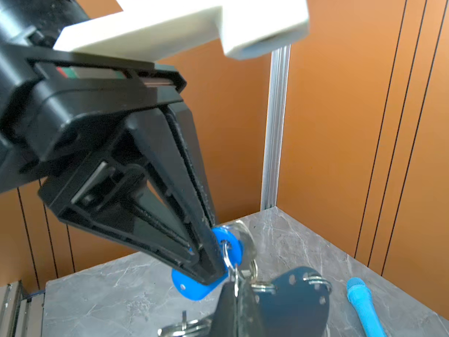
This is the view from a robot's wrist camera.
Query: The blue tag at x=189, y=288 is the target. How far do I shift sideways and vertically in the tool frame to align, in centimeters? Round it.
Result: left by 2 cm, then down by 3 cm
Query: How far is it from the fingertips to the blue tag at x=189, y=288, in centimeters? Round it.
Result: 4 cm
